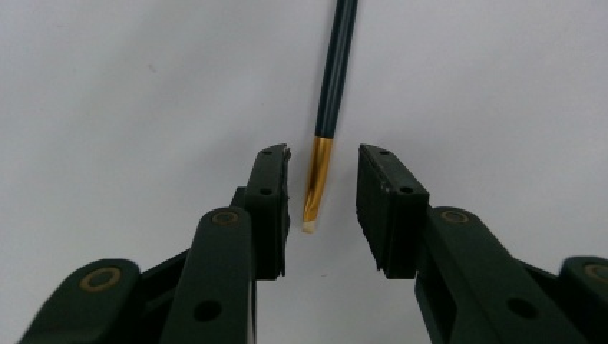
### What's the z-distance of pixel [547, 284] from the camera?
6.4 cm

### Please report the distance between the lens and pixel [89, 220].
13.4 cm

### When you look at this picture and think about how far things are from the camera, which would you say is nearer, pixel [592, 264] or pixel [5, 142]?
pixel [592, 264]

### Estimate depth: pixel [245, 175].
13.0 cm

